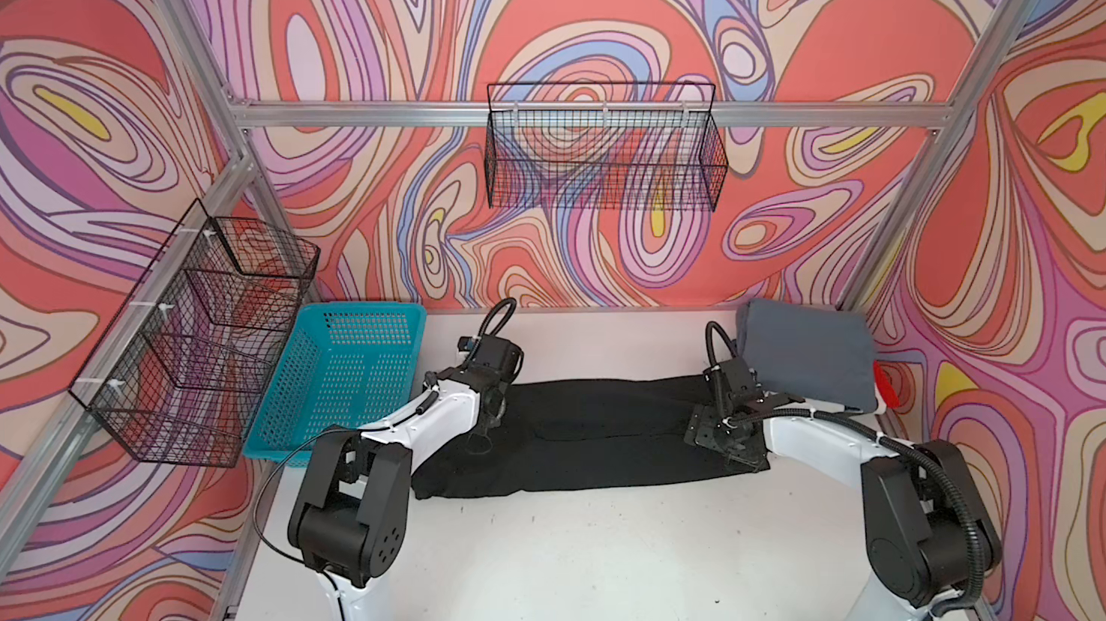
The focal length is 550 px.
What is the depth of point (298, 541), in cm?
51.6
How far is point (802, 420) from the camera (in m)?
0.648
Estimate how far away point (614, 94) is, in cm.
94.1
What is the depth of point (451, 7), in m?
0.836
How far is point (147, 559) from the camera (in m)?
0.743
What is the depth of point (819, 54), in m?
0.877
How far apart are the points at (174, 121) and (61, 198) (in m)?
0.254
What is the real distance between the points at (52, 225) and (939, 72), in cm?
127.2
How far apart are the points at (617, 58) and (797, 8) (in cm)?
28.0
